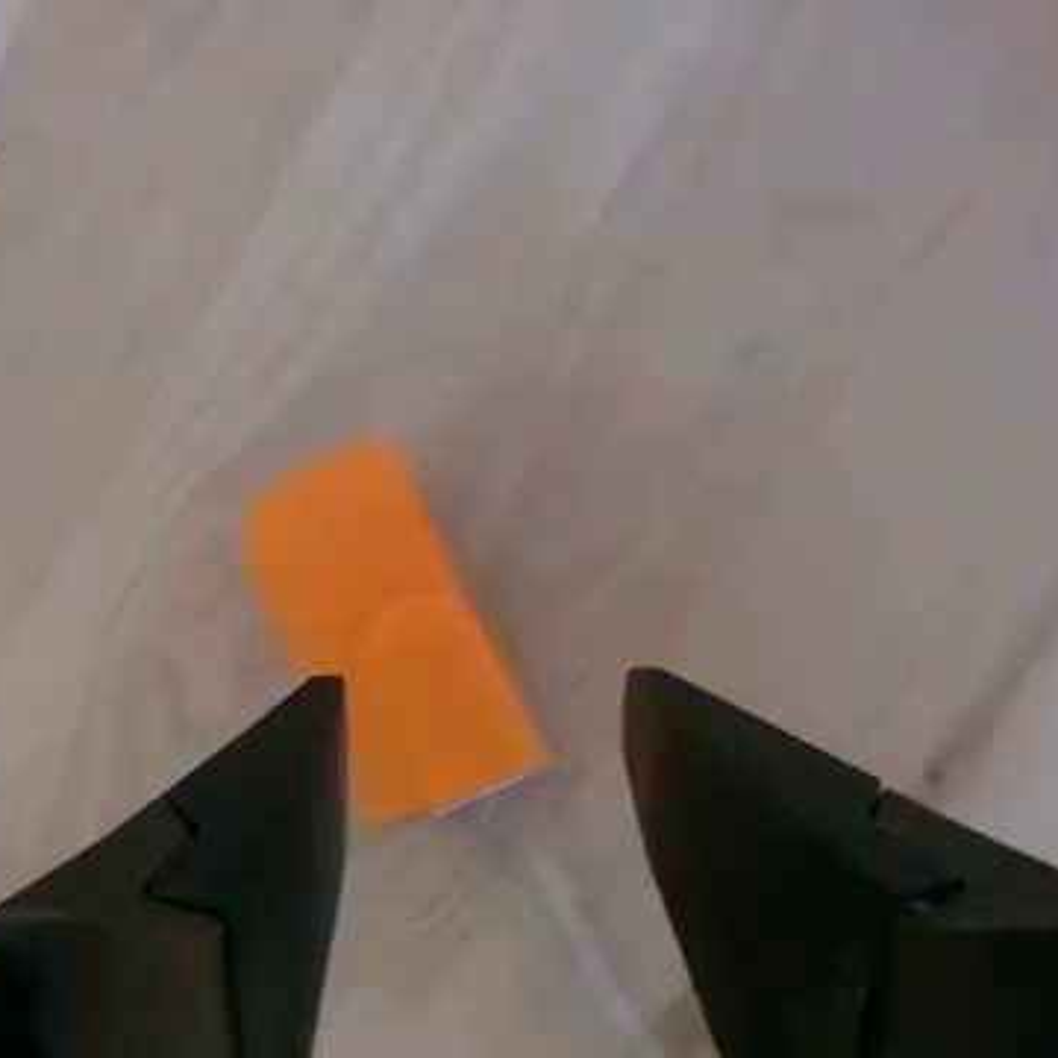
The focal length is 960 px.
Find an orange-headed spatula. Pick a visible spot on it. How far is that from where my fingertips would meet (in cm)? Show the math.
Where the fingertips would meet: pixel (478, 705), depth ≈ 11.0 cm
Orange-headed spatula: pixel (380, 636), depth ≈ 14.8 cm
Forward = object depth − fingertip depth = 14.8 − 11.0 = 3.8 cm
Right of the fingertips ≈ -1.2 cm
Down from the fingertips ≈ -0.4 cm
Straight-line distance = √(forward² + right² + down²) = √(3.8² + (-1.2)² + (-0.4)²) = 4.0 cm
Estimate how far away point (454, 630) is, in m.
0.148
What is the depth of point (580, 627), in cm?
15.3
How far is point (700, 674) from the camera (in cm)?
15.3
